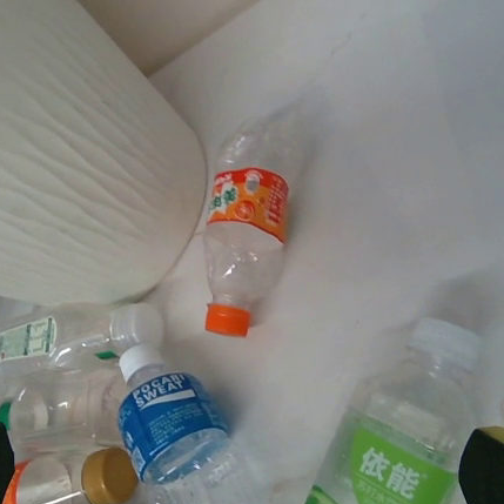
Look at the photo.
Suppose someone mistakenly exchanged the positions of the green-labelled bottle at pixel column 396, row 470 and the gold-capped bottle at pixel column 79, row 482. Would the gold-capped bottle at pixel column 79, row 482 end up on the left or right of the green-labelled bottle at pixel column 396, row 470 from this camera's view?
right

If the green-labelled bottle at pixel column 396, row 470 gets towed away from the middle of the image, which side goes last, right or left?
left

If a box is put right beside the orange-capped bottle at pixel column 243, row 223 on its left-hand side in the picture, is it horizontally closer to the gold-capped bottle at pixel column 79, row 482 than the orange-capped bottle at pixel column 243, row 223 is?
yes

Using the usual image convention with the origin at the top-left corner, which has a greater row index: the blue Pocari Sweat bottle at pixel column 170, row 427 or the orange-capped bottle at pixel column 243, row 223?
the blue Pocari Sweat bottle

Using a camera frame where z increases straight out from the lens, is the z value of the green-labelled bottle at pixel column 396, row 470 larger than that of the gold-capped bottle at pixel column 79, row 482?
no

